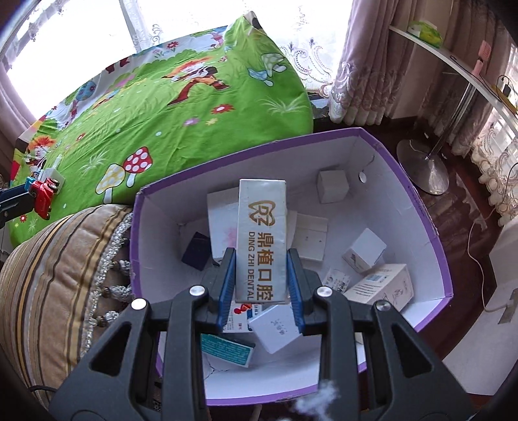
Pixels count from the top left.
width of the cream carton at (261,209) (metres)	0.029
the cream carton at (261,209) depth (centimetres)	12.4
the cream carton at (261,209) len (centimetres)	7.8
